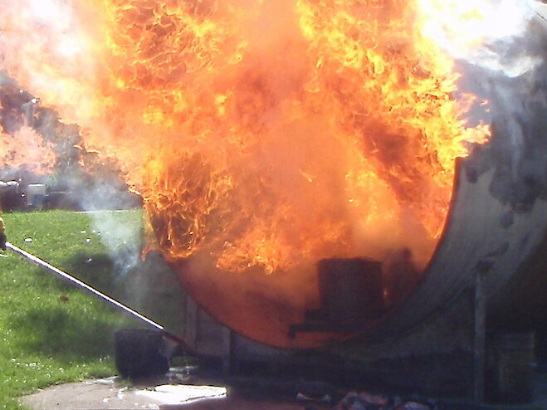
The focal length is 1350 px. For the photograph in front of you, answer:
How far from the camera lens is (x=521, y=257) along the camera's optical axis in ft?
26.5

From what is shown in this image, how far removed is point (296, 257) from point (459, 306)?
1.08 meters

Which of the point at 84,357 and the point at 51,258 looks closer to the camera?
the point at 84,357

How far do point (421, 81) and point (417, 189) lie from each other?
76 cm

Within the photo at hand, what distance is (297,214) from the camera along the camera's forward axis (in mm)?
8339

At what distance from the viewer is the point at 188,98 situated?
26.4 ft

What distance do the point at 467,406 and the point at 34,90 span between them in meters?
3.42

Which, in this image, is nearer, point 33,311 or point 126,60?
point 126,60

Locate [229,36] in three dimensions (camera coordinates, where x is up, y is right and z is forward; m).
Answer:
(0.97, -0.25, 7.76)

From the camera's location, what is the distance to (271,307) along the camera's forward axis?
9104mm

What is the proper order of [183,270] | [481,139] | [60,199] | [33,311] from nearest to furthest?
[481,139]
[183,270]
[33,311]
[60,199]

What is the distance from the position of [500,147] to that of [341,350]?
1767mm

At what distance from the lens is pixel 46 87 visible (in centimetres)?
869

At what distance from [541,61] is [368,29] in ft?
4.32

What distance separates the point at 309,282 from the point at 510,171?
1649 mm

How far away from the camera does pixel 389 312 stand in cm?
801

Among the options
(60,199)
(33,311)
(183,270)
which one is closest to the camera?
(183,270)

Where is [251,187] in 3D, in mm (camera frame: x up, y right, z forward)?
(111, -138, 8352)

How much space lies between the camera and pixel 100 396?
872cm

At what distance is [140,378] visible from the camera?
362 inches

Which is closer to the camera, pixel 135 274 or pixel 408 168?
pixel 408 168

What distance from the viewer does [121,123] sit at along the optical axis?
27.7 feet

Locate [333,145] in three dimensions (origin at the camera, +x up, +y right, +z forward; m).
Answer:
(0.35, 0.35, 8.01)
